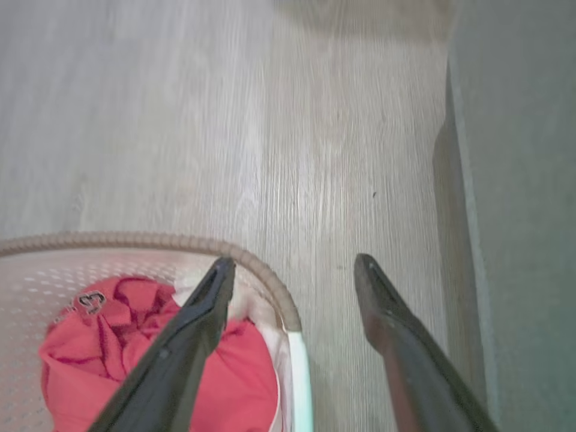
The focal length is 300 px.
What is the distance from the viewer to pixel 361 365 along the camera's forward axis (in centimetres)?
28.5

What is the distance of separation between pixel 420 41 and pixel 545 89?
0.308m

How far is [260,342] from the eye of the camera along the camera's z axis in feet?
0.812

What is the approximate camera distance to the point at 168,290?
0.269 metres

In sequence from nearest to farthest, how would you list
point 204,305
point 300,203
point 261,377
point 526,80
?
1. point 204,305
2. point 526,80
3. point 261,377
4. point 300,203

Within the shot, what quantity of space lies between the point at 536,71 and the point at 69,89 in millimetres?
554

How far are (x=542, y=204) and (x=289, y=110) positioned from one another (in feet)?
0.977

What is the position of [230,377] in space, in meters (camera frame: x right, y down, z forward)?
(-0.046, 0.130, 0.236)

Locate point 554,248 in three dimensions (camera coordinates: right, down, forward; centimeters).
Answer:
(11.6, 1.4, 12.5)

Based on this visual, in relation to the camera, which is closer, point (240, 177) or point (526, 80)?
point (526, 80)

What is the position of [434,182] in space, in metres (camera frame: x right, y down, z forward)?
(0.162, -0.038, 0.323)

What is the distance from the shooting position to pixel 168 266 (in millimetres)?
242

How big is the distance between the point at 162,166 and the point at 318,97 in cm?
21.7

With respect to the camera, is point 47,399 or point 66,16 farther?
point 66,16

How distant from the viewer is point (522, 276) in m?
0.144

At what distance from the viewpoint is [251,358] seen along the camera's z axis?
23.9cm

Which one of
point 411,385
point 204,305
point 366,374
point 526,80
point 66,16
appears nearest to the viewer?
point 411,385

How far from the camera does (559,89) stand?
121 mm

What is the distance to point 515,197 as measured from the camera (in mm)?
149

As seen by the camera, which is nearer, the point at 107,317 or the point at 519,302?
the point at 519,302

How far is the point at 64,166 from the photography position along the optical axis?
1.297 feet

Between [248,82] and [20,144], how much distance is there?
346 millimetres

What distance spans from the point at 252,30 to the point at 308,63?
0.347 feet
